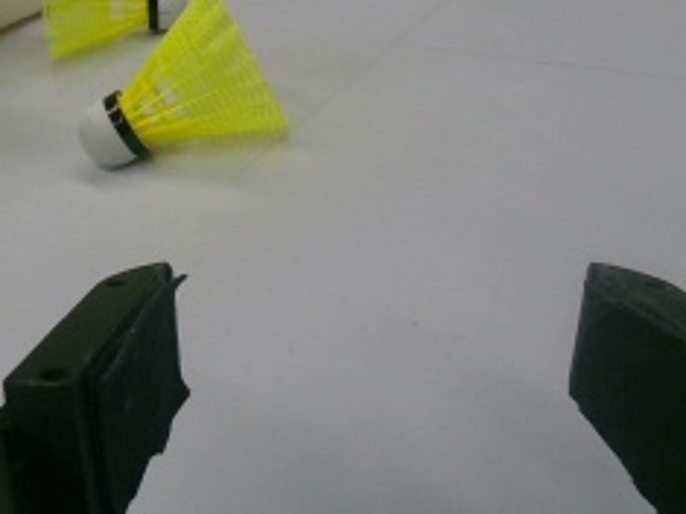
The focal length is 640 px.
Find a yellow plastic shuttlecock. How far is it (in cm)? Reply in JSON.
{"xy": [199, 94], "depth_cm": 24.6}
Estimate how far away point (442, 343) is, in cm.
17.3
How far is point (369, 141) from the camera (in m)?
0.26
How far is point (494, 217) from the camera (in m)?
0.21
